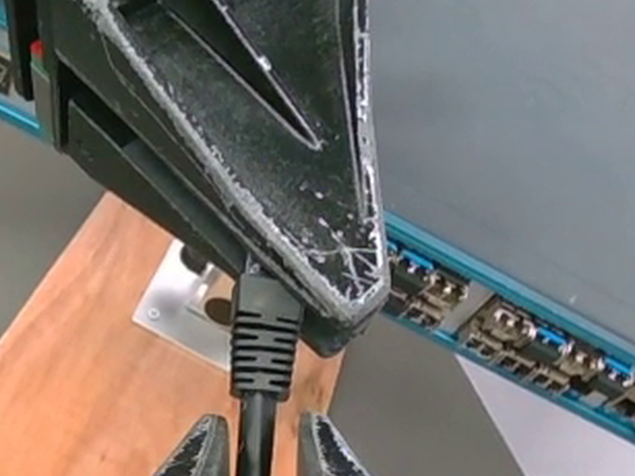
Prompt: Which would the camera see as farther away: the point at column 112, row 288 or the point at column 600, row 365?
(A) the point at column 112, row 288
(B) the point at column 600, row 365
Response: (A) the point at column 112, row 288

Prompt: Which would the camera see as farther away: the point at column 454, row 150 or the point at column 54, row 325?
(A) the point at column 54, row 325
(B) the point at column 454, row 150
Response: (A) the point at column 54, row 325

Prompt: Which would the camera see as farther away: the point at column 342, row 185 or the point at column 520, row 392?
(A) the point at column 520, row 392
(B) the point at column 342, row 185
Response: (A) the point at column 520, row 392

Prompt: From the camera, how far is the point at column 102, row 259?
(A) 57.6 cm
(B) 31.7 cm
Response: (A) 57.6 cm

